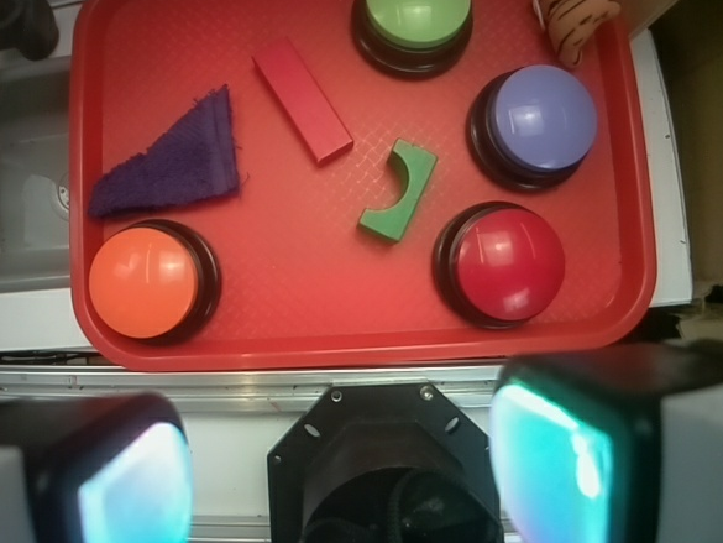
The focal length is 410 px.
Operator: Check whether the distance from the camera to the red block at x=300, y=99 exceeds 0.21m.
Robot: Yes.
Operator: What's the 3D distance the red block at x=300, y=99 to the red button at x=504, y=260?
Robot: Around 0.174m.
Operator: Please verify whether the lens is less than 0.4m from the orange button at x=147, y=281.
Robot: Yes.
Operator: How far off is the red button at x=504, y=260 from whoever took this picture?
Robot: Around 0.253m.
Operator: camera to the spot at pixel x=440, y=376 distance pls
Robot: Around 0.275m.
